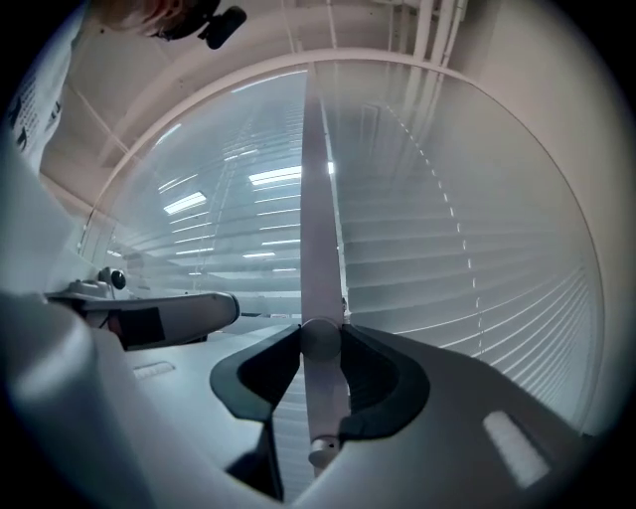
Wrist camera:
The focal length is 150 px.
From the camera, the point at (408,153) is more distant than the point at (368,296) by 58 millimetres.
The depth of the point at (368,283) is 152 millimetres.
The depth of the point at (312,346) is 97 millimetres.
In camera coordinates, the point at (406,285) has a depth of 146 millimetres.
In this image, the depth of the point at (350,191) is roughly 189 millimetres.
The estimated depth of the point at (422,239) from the camera is 160 millimetres.
From the point at (406,285) to the point at (312,346) it is 115 millimetres.
